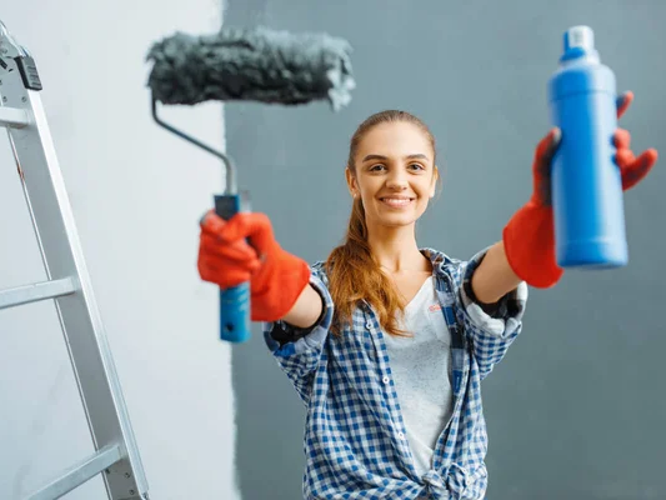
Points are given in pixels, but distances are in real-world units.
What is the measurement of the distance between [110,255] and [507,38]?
1.16 meters

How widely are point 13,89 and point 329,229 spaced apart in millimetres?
895

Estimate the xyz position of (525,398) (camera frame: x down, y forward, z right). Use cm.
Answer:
(39, 191, 51)

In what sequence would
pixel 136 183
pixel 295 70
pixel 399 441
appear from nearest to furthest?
pixel 295 70 < pixel 399 441 < pixel 136 183

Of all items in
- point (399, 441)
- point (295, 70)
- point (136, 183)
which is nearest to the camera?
point (295, 70)

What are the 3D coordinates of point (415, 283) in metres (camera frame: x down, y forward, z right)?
(0.06, 1.32, 0.15)

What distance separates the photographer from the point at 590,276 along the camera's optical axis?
1886 millimetres

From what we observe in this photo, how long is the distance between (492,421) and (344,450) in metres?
0.82

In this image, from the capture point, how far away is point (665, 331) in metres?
1.86

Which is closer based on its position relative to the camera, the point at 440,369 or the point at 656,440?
the point at 440,369

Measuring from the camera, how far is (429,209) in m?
1.91

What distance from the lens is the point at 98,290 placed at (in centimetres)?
177

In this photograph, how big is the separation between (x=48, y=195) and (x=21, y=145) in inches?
4.1

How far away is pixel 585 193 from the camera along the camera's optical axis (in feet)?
2.78

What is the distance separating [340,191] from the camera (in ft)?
6.38

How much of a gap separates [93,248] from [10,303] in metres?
0.62

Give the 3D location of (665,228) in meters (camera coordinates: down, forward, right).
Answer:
(-0.06, 1.86, 0.86)

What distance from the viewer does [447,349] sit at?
1248 millimetres

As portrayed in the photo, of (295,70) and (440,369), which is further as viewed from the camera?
(440,369)

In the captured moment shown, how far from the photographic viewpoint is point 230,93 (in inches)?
34.4

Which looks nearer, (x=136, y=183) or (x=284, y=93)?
(x=284, y=93)

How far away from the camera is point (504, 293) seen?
1.11 m

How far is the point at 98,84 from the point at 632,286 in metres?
1.45
